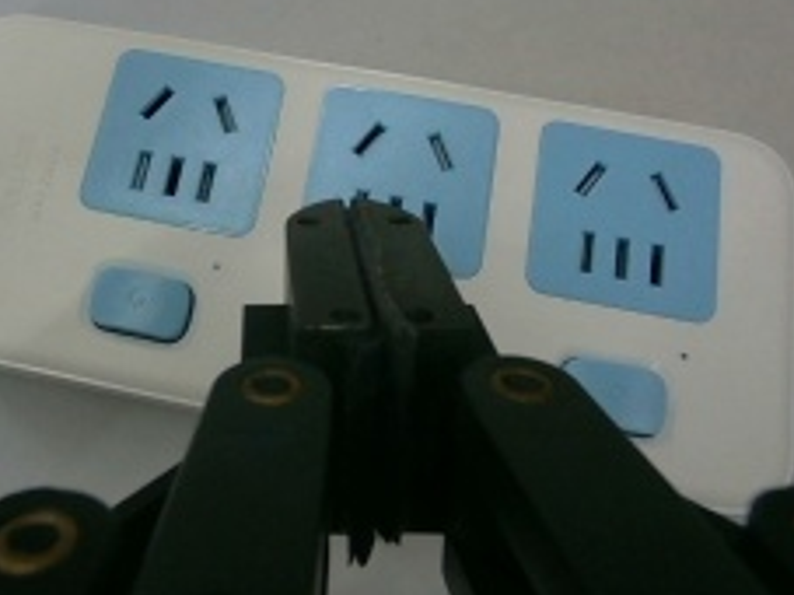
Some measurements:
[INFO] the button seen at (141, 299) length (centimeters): 2
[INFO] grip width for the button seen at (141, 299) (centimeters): 1
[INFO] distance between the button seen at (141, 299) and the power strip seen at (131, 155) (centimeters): 3
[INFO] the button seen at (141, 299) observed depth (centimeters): 14
